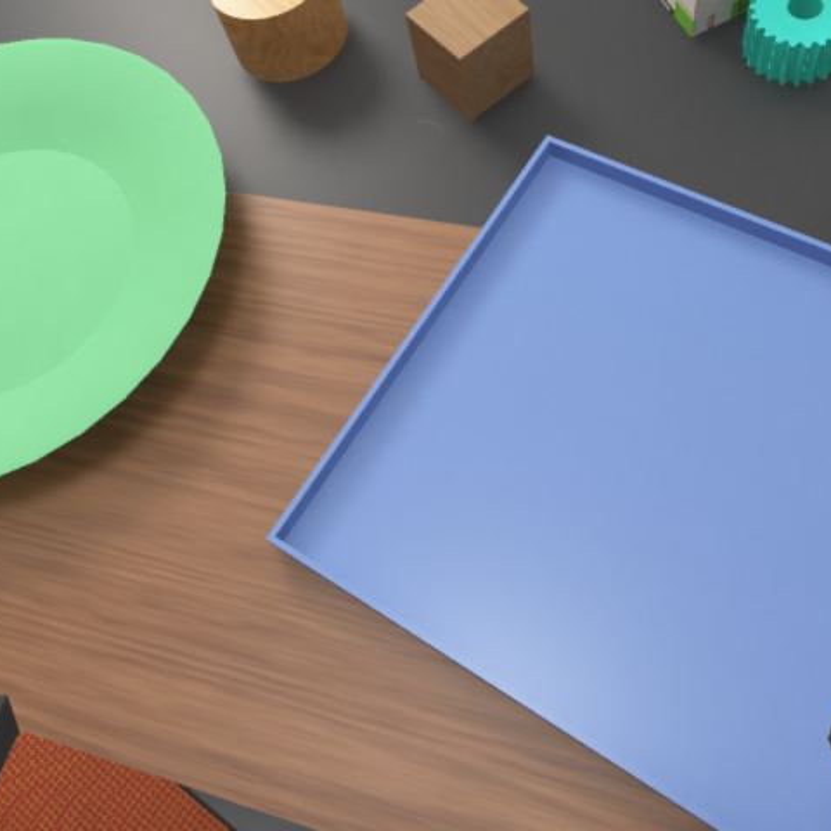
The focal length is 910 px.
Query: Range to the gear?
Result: 13.1 inches.
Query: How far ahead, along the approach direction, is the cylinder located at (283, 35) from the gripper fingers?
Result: 12.8 inches.
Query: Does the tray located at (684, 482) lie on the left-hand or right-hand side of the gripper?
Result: Right.
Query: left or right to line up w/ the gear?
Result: Right.
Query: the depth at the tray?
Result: 11.3 inches.
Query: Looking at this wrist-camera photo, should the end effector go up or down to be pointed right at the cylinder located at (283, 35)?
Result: Up.
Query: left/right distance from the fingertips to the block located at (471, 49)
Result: 0.7 inches to the right.
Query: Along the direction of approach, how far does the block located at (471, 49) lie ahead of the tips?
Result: 11.4 inches.
